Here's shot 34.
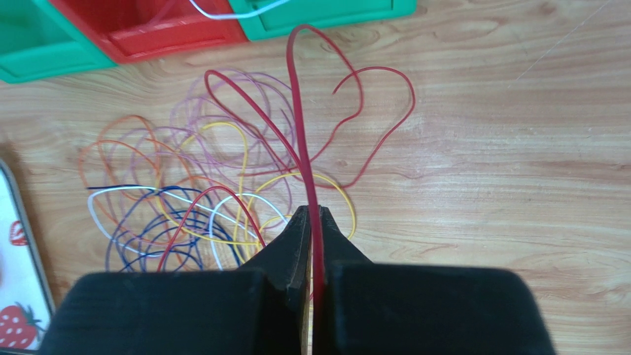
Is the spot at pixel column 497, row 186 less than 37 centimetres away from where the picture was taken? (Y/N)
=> Y
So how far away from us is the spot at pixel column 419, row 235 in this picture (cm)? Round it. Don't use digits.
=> twenty-eight centimetres
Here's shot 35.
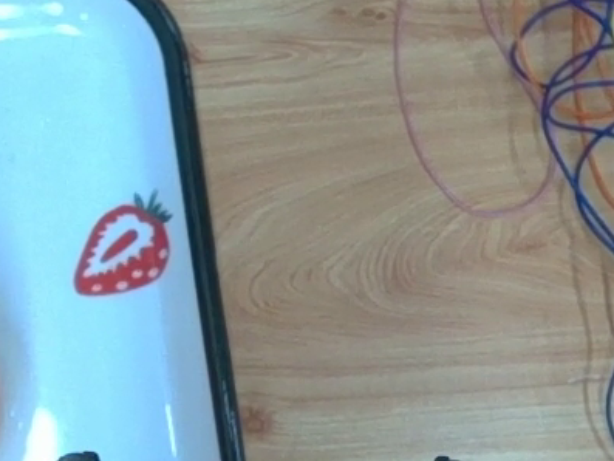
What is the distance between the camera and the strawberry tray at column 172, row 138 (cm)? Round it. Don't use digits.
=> thirty-seven centimetres
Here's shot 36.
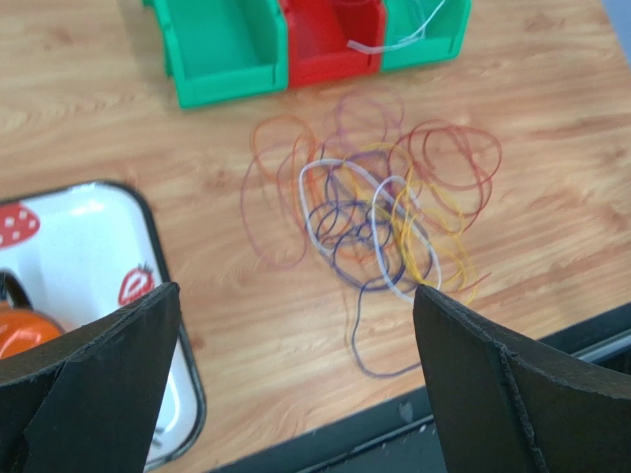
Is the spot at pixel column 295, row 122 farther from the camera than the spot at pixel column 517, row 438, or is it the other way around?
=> the spot at pixel column 295, row 122
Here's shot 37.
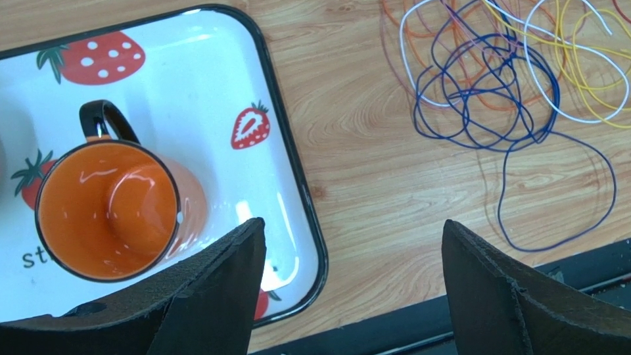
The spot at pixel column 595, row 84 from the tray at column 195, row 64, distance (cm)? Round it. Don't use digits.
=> thirty-seven centimetres
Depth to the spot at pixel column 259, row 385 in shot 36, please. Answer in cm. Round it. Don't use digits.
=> forty-two centimetres
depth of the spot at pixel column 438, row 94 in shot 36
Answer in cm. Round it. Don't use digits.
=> fifty-seven centimetres
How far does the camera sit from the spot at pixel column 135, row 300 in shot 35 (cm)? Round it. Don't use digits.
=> thirty-seven centimetres
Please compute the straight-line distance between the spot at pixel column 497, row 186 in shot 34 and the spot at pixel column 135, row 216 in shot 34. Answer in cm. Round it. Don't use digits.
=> thirty-five centimetres
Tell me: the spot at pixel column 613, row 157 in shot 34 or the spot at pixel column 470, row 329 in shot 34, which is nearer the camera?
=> the spot at pixel column 470, row 329 in shot 34
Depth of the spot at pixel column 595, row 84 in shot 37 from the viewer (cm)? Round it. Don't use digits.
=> thirty-eight centimetres
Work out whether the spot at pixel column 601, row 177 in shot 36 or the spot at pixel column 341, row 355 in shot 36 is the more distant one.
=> the spot at pixel column 601, row 177 in shot 36
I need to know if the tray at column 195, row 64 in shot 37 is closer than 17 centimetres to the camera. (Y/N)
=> N
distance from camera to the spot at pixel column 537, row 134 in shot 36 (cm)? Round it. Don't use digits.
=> sixty-one centimetres
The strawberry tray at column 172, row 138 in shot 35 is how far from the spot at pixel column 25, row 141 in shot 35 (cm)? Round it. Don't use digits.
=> five centimetres
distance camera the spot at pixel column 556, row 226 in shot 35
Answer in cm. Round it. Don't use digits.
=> forty centimetres
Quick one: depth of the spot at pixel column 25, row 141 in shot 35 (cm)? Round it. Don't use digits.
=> thirty-seven centimetres
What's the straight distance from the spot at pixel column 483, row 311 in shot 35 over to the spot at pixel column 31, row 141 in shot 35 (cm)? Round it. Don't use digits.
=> eighteen centimetres
